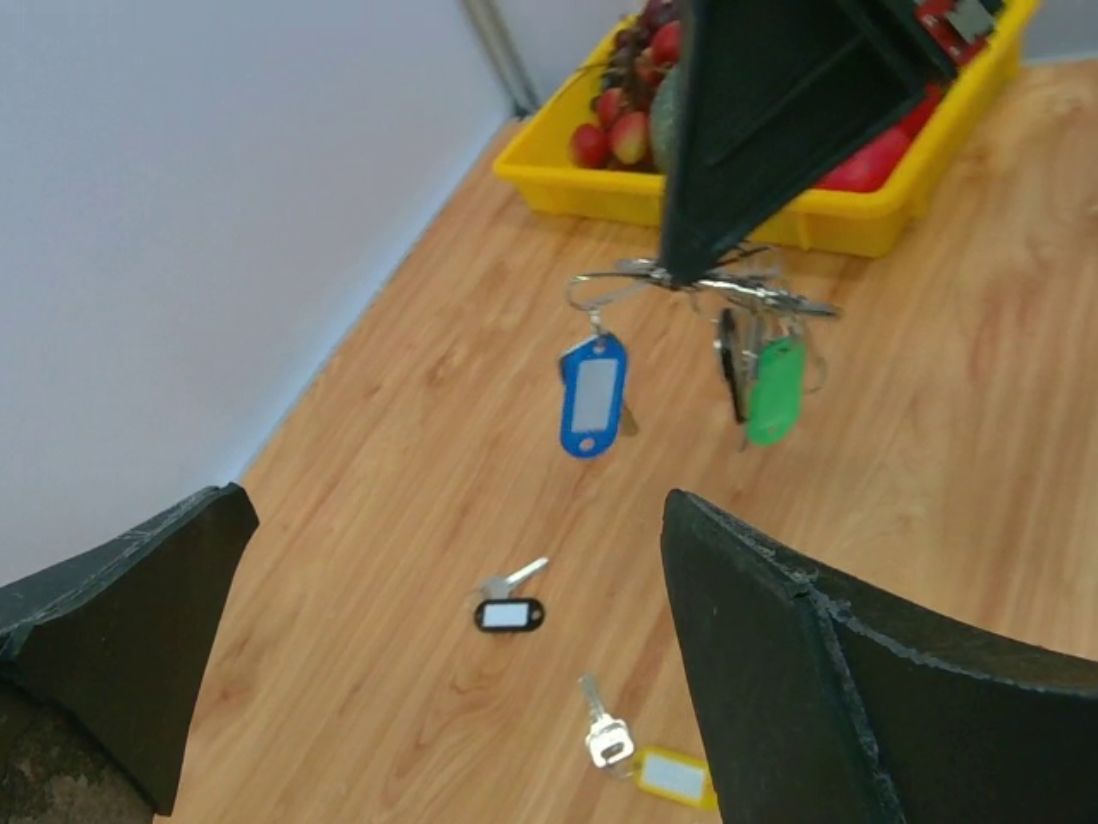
Suppose the frame were flipped horizontally; would the blue key tag at (x=592, y=364) then be leftward of the green tag at (x=774, y=404)?
no
If a wiper moved leftward across the whole photo, which would it pass later, the blue key tag at (x=592, y=364) or the green tag at (x=774, y=404)?
the blue key tag
In a top-to-bottom list of what's in the photo, would the yellow-tagged key at (x=673, y=776) be placed ahead of the green tag at (x=774, y=404)?
no
In a re-render with exponential distance fog, which would show weaker contrast, the blue key tag at (x=592, y=364) or the yellow-tagged key at (x=673, y=776)?
the yellow-tagged key
Would an on-camera flash light the yellow-tagged key at (x=673, y=776) less strongly than the blue key tag at (x=592, y=364)?
yes
Rotate this image 180 degrees: would the yellow-tagged key at (x=673, y=776) then appear lower than the green tag at (x=774, y=404)?
no
